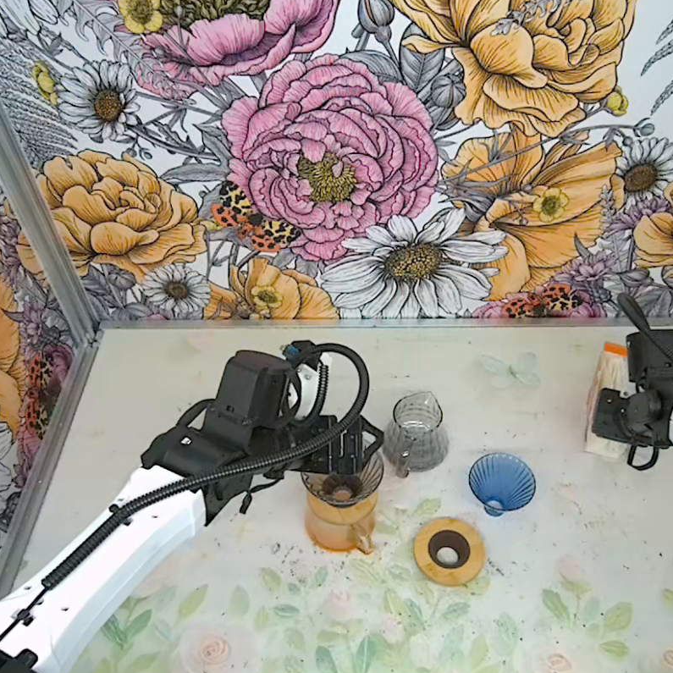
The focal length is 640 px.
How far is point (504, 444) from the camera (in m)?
1.07
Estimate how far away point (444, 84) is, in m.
0.93
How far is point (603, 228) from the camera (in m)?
1.12
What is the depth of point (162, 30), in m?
0.87
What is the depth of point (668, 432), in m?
0.69
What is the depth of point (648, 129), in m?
0.98
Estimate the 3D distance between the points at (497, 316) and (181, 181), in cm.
63.9
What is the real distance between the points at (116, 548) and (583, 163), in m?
0.90
